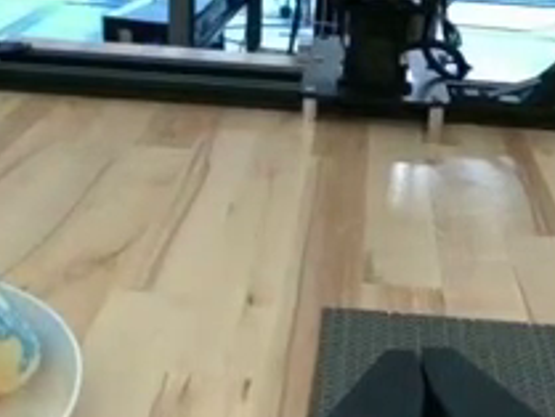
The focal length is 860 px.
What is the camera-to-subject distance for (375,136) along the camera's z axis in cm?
69.1

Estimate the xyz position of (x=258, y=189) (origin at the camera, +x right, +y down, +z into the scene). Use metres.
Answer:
(-0.011, -0.012, 0.584)

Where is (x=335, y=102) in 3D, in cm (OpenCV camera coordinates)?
(5.1, -9.0, 73.5)

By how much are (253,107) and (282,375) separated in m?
0.402

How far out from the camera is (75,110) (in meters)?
0.726

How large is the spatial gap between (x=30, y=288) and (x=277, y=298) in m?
0.127

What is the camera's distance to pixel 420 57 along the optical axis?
2.515 ft

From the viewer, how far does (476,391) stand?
0.088 metres

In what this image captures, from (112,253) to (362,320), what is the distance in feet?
0.498

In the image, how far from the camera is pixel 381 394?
0.088 metres

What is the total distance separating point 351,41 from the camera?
2.365ft

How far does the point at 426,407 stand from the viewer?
0.280ft

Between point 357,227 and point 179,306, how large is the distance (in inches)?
5.60

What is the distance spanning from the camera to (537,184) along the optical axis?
0.611 metres

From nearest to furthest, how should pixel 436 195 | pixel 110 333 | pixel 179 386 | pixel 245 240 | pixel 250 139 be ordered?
pixel 179 386, pixel 110 333, pixel 245 240, pixel 436 195, pixel 250 139

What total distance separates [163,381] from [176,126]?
35.1 centimetres

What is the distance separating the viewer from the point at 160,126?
0.699 metres

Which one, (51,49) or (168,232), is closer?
(168,232)

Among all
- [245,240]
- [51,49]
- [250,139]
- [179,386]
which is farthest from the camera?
[51,49]

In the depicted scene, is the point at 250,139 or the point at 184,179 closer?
the point at 184,179

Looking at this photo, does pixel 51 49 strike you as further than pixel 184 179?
Yes

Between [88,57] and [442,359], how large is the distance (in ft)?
2.487

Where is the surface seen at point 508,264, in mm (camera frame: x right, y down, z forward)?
(135, 33, 493)
